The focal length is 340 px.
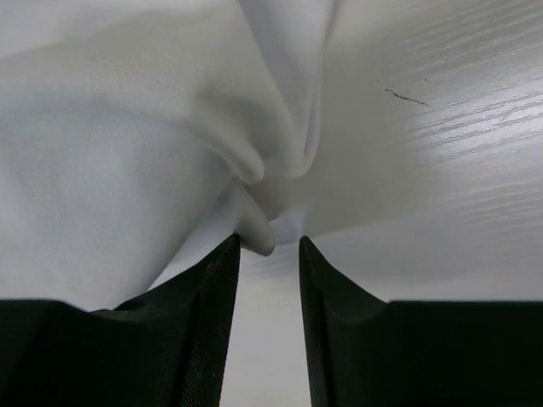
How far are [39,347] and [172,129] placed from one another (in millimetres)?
57

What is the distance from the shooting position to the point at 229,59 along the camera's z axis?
0.084 meters

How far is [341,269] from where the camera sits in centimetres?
16.2

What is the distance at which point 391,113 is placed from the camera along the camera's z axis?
12.3cm

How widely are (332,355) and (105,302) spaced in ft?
0.254

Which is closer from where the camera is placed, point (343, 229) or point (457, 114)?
point (457, 114)

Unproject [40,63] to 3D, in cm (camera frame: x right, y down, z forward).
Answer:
(-5.0, -3.0, 7.4)

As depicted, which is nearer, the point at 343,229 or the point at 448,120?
the point at 448,120

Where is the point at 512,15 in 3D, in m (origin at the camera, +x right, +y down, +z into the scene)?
(0.075, -0.059, 0.103)

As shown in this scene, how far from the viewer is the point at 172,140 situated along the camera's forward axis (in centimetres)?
8.6

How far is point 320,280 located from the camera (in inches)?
3.76

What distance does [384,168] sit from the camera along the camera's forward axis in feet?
0.439

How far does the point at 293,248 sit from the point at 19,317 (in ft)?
0.425

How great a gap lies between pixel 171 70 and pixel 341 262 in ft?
0.378

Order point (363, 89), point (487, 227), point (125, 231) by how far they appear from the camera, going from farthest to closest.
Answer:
point (487, 227) → point (363, 89) → point (125, 231)

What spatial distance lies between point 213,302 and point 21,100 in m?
0.069

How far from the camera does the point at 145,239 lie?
0.099 m

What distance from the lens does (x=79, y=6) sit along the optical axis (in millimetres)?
112

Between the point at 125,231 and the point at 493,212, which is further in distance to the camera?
the point at 493,212

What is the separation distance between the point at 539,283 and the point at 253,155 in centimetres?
15.0

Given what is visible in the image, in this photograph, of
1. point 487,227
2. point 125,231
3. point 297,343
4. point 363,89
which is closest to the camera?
point 125,231

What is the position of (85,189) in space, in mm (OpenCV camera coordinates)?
(-49, -4, 91)

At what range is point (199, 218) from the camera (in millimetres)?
108
